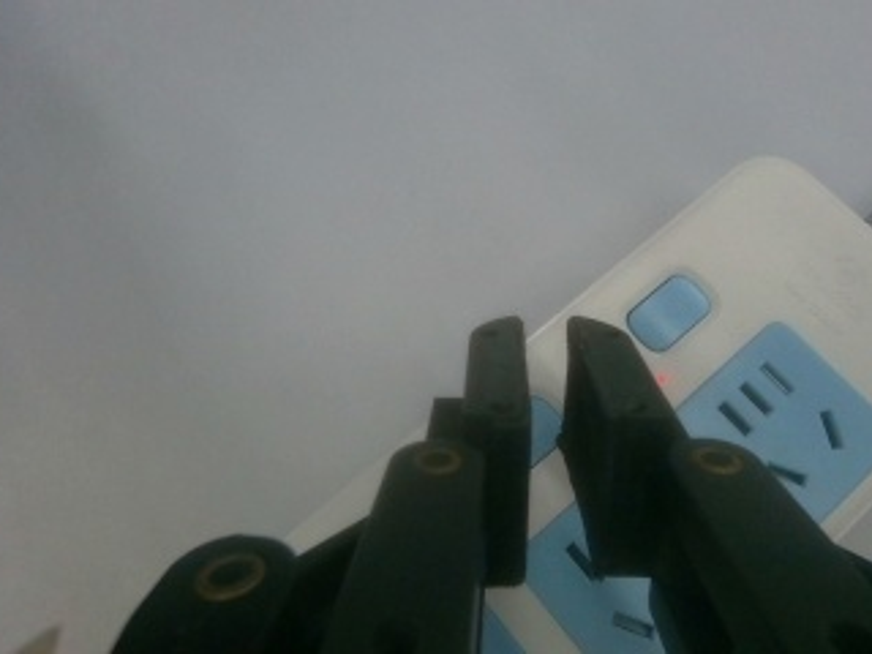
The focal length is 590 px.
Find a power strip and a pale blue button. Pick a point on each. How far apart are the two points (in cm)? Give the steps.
Power strip: at (816, 355), depth ≈ 12.5 cm
Pale blue button: at (668, 312), depth ≈ 12.8 cm
Difference in the image plane ≈ 3.2 cm
Depth difference = 12.8 - 12.5 = 0.3 cm
Total distance = √(difference in the image plane² + depth difference²) = √(3.2² + 0.3²) = 3.2 cm
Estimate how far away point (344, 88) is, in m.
0.18
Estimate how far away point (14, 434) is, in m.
0.15
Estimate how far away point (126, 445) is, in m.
0.15
